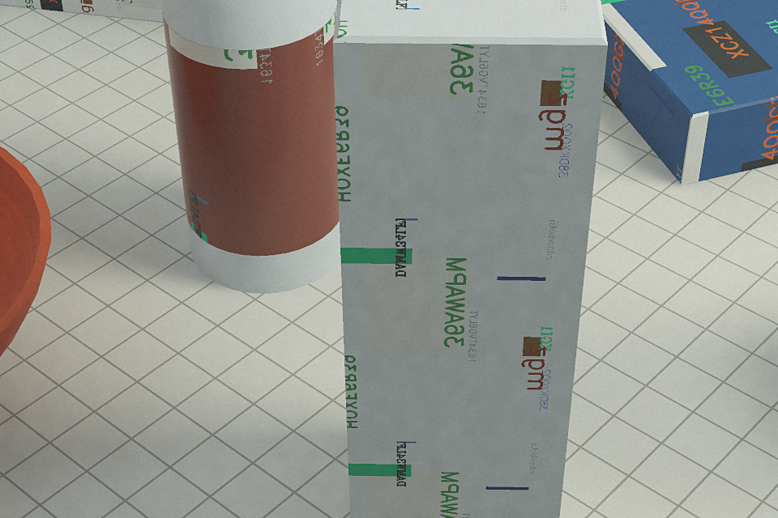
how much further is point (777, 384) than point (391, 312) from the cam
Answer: 15.7 cm
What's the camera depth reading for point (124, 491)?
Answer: 39.1 cm
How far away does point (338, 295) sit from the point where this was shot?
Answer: 45.1 cm
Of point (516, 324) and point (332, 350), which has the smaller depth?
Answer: point (516, 324)
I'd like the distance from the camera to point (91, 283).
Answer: 45.6 cm
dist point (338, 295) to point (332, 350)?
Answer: 2.4 cm
